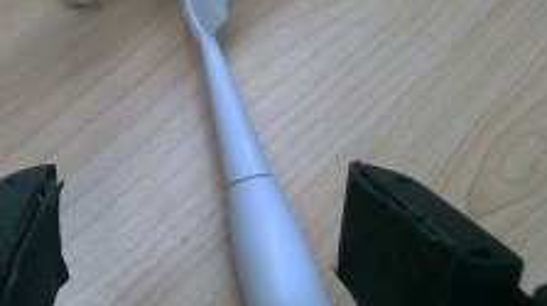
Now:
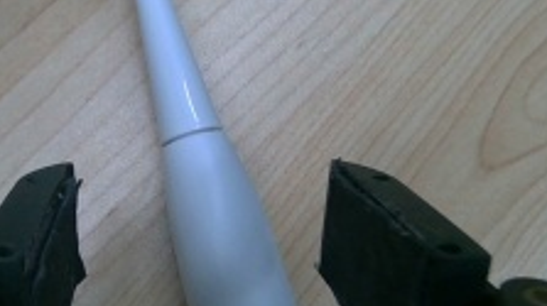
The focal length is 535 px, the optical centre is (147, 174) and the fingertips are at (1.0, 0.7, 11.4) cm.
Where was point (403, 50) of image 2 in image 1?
[405, 126]
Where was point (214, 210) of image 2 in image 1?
[267, 236]
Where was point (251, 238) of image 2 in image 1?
[296, 258]
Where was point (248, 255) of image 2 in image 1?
[294, 269]
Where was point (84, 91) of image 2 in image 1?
[164, 148]
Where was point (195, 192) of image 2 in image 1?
[252, 222]
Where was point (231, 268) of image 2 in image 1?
[281, 276]
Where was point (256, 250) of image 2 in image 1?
[300, 266]
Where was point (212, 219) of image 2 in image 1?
[265, 242]
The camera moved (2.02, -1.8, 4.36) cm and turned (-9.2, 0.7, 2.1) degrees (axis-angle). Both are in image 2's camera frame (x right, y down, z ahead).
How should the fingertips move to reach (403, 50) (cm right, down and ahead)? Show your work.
Same point in image 1: (405, 126)
Lens distortion: small
Corrected for the turn = (405, 126) rotated by (9.2, -0.7, -2.1) degrees = (401, 28)
Disparity in y = 28 − 50 = -22 px
Pixels from centre = 28 − 174 = -146 px
Depth = (focal length × move down − pixels from centre × move ahead) ÷ disparity = (535 × (-1.8) − (-146) × 4.36) ÷ (-22) = (-963 − (-636.56)) ÷ (-22) = -326.44 ÷ (-22) = 14.8 cm
Right of the camera = (x − centre x) × depth ÷ focal length = (403 − 147) × 14.8 ÷ 535 = 7.1 cm
Down from the camera = (y − centre y) × depth ÷ focal length = (50 − 174) × 14.8 ÷ 535 = -3.4 cm
Offset = (right, down, depth) − fingertips = (7.1, -3.4, 14.8) − (1.0, 0.7, 11.4) = (6.1, -4.1, 3.4) cm
If I closed now, would that point be between the fingertips? no
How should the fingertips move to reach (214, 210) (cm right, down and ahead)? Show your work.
Same point in image 1: (267, 236)
Lens distortion: small
Corrected for the turn = (267, 236) rotated by (9.2, -0.7, -2.1) degrees = (260, 145)
Disparity in y = 145 − 210 = -65 px
Pixels from centre = 145 − 174 = -29 px
Depth = (focal length × move down − pixels from centre × move ahead) ÷ disparity = (535 × (-1.8) − (-29) × 4.36) ÷ (-65) = (-963 − (-126.44)) ÷ (-65) = -836.56 ÷ (-65) = 12.9 cm
Right of the camera = (x − centre x) × depth ÷ focal length = (214 − 147) × 12.9 ÷ 535 = 1.6 cm
Down from the camera = (y − centre y) × depth ÷ focal length = (210 − 174) × 12.9 ÷ 535 = 0.9 cm
Offset = (right, down, depth) − fingertips = (1.6, 0.9, 12.9) − (1.0, 0.7, 11.4) = (0.6, 0.2, 1.5) cm
If I closed now, would that point be between the fingertips? maybe
